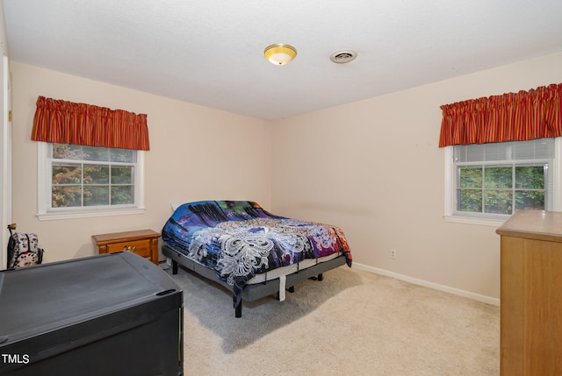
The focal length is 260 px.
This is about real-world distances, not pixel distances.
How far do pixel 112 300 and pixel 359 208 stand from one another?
3412 millimetres

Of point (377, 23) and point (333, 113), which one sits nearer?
point (377, 23)

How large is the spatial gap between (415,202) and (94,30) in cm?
367

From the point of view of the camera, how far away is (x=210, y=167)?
427 centimetres

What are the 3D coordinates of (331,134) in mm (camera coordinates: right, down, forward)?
(791, -839, 4133)

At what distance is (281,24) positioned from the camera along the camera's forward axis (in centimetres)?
199

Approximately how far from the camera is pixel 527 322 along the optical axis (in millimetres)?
944

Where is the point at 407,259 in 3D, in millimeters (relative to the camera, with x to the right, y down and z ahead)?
(1610, 914, 3348)

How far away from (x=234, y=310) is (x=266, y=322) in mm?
311

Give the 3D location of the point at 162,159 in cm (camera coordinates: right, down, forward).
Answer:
(-167, -41, 374)

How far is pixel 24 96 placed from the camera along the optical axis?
2744mm

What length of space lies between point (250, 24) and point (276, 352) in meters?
2.46

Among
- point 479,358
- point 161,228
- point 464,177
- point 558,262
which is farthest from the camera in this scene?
point 161,228

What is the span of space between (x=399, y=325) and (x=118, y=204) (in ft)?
11.4

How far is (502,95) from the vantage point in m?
2.64

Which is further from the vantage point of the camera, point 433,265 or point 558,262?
point 433,265

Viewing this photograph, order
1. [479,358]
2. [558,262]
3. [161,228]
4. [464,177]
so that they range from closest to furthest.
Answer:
[558,262] < [479,358] < [464,177] < [161,228]

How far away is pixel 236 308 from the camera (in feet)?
7.72

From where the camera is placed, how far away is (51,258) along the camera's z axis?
292 cm

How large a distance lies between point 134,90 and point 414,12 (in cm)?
329

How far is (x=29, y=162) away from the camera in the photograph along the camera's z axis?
279 centimetres

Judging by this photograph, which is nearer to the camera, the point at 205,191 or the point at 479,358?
the point at 479,358

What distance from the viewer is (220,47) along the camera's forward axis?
2.33 meters
